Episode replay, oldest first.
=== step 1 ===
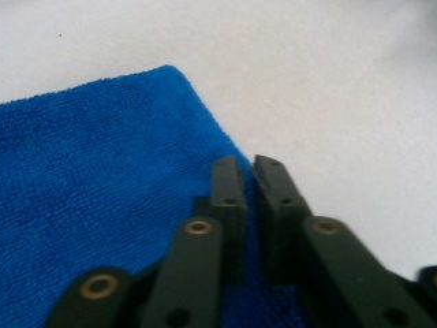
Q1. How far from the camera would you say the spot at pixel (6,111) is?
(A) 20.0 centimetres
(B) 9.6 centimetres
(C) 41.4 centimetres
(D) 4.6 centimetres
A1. B

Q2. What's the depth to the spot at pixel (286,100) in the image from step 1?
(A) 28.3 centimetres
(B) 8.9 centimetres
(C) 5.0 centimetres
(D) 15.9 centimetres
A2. D

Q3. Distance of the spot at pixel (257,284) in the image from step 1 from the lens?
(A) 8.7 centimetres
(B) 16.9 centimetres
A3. A

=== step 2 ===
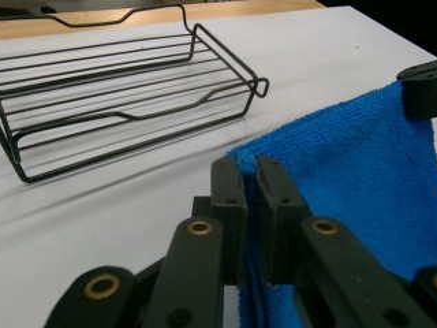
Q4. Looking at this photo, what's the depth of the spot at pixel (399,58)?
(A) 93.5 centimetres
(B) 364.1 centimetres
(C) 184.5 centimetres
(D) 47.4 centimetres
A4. D

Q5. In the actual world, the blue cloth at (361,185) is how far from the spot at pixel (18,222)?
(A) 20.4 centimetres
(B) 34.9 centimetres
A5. A

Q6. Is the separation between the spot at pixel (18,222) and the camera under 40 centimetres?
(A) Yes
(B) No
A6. A

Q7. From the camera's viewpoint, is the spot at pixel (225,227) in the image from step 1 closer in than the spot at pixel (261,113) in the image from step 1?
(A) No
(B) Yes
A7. B

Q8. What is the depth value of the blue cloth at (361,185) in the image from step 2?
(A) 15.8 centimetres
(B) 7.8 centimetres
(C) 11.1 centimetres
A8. A

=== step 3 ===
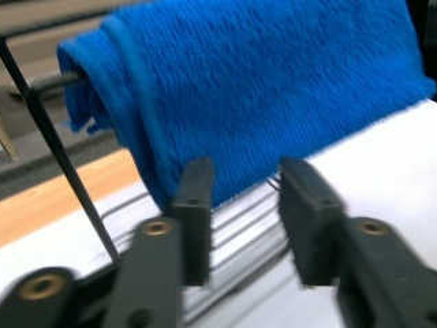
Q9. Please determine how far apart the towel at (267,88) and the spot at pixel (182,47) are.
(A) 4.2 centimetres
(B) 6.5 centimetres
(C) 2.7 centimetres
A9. A

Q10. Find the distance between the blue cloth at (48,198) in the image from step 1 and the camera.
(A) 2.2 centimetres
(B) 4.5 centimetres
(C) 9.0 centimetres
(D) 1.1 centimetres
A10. C

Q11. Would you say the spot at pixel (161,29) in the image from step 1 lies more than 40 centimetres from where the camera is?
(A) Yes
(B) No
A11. B

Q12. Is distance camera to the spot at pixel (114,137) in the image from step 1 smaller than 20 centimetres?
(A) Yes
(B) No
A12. A

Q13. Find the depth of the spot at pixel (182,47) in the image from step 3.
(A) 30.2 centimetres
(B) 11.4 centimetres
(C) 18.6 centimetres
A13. B

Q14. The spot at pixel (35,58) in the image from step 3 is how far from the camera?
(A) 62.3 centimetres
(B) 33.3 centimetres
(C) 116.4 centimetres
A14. C

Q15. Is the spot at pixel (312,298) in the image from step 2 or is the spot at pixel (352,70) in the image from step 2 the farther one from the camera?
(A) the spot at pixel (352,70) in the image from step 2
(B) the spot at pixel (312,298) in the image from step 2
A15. A

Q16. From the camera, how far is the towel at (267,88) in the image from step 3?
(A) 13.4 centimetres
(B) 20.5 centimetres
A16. A

